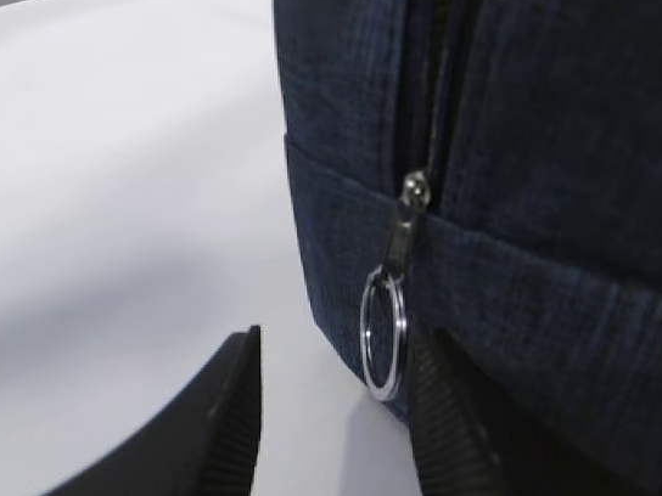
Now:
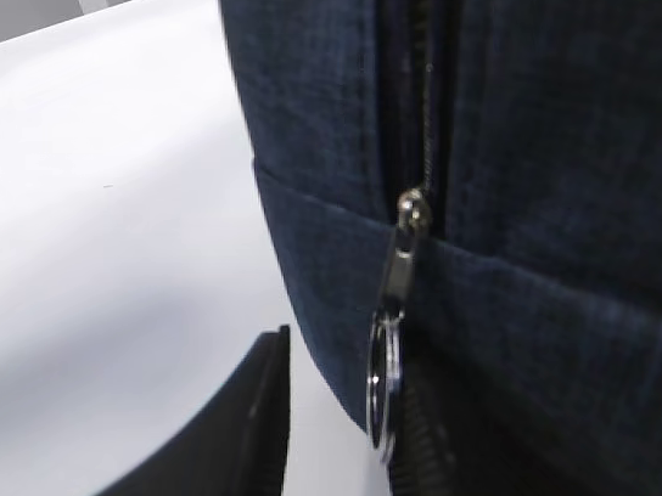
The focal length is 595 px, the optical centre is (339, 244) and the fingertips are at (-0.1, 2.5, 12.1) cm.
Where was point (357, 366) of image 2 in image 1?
[356, 321]
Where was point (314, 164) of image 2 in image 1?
[337, 142]
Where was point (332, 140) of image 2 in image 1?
[356, 123]
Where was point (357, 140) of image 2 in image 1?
[376, 125]
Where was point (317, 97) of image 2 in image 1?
[347, 86]
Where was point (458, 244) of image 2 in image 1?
[449, 220]
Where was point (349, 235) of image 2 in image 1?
[360, 205]
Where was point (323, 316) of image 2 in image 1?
[331, 276]
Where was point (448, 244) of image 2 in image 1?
[441, 219]
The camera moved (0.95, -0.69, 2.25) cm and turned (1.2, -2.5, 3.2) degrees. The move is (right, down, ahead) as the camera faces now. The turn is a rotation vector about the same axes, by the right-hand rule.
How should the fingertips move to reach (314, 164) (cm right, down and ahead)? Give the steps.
In image 1: (337, 142)
Lens distortion: small
Corrected for the turn = (337, 142) rotated by (-1.2, 2.5, -3.2) degrees = (358, 154)
Shift in x = 358 - 314 = 44 px
Pixels from centre = 358 - 339 = 19 px
Depth = (focal length × move right - pixels from centre × move ahead) / shift = (595 × 0.95 - 19 × 2.25) / 44 = (565.25 - 42.75) / 44 = 522.5 / 44 = 11.9 cm
Right of the camera = (x - centre x) × depth / focal length = (314 - 339) × 11.9 / 595 = -0.5 cm
Down from the camera = (y - centre y) × depth / focal length = (164 - 244) × 11.9 / 595 = -1.6 cm
Offset = (right, down, depth) - fingertips = (-0.5, -1.6, 11.9) - (-0.1, 2.5, 12.1) = (-0.4, -4.1, -0.2) cm
Would the fingertips close on that exact spot? no
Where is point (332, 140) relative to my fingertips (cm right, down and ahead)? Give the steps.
In image 1: (356, 123)
Lens distortion: small
Corrected for the turn = (356, 123) rotated by (-1.2, 2.5, -3.2) degrees = (375, 134)
Shift in x = 375 - 332 = 43 px
Pixels from centre = 375 - 339 = 36 px
Depth = (focal length × move right - pixels from centre × move ahead) / shift = (595 × 0.95 - 36 × 2.25) / 43 = (565.25 - 81) / 43 = 484.25 / 43 = 11.3 cm
Right of the camera = (x - centre x) × depth / focal length = (332 - 339) × 11.3 / 595 = -0.1 cm
Down from the camera = (y - centre y) × depth / focal length = (140 - 244) × 11.3 / 595 = -2.0 cm
Offset = (right, down, depth) - fingertips = (-0.1, -2.0, 11.3) - (-0.1, 2.5, 12.1) = (0.0, -4.5, -0.8) cm
Would the fingertips close on that exact spot? no
